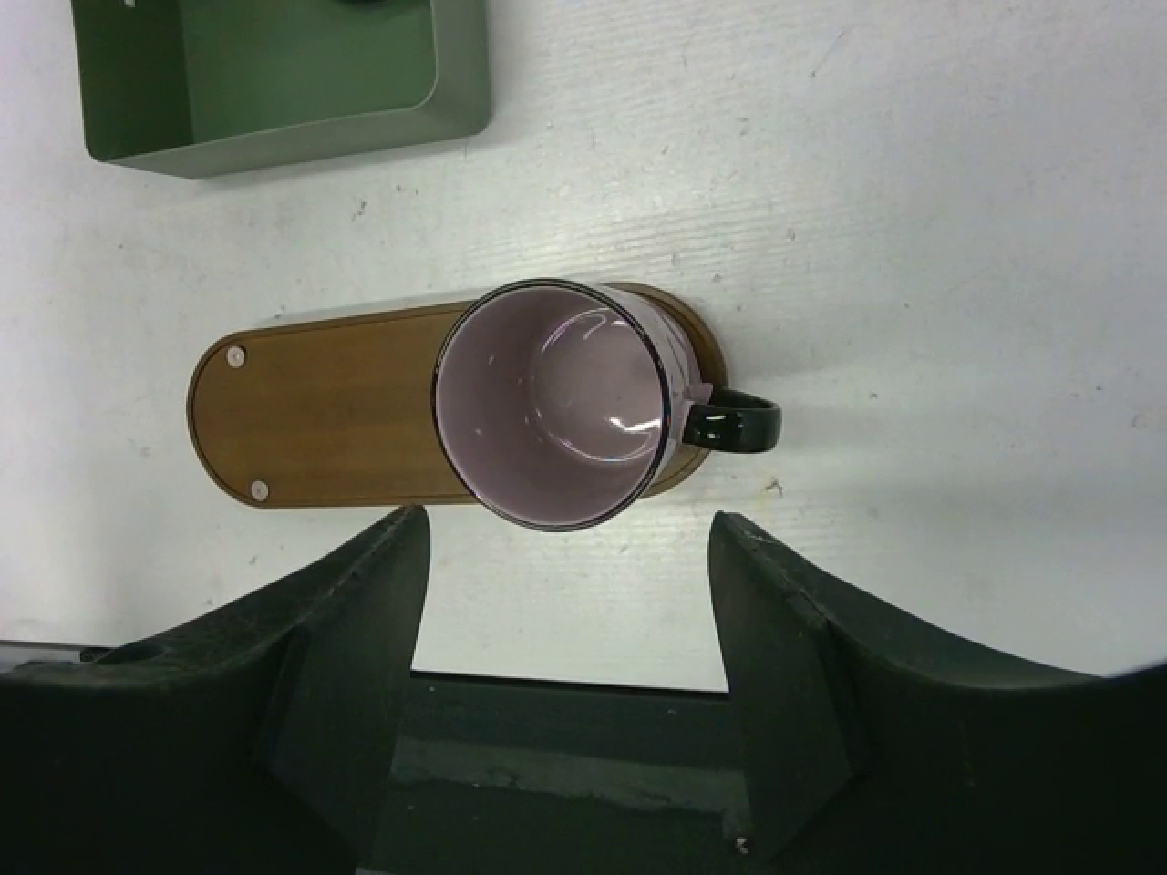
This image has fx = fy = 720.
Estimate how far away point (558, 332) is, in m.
0.323
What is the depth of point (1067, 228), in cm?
28.9
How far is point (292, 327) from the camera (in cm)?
38.3
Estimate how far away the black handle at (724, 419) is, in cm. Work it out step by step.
Physical size ≈ 3.3 cm
Edges: (690, 411), (780, 434)
Size in pixels = √((780 − 690)² + (434 − 411)²) = 93 px
Distance from the camera = focal length × physical size / size in pixels = 720 × 3.3 / 93 = 25.5 cm
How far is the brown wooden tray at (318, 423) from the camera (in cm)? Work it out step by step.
Physical size ≈ 10.0 cm
Edges: (328, 321), (332, 505)
Size in pixels = √((332 − 328)² + (505 − 321)²) = 184 px
Distance from the camera = focal length × physical size / size in pixels = 720 × 10.0 / 184 = 39.1 cm
